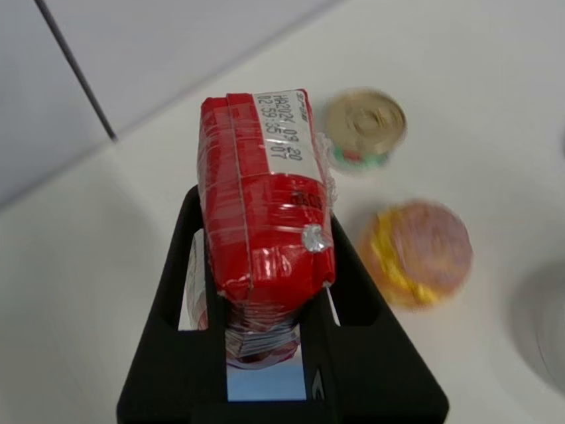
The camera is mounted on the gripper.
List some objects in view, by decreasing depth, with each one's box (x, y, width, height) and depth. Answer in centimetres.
1. small tin can: [325, 89, 82, 83]; 34.9 cm
2. toy burger: [357, 200, 116, 109]; 27.8 cm

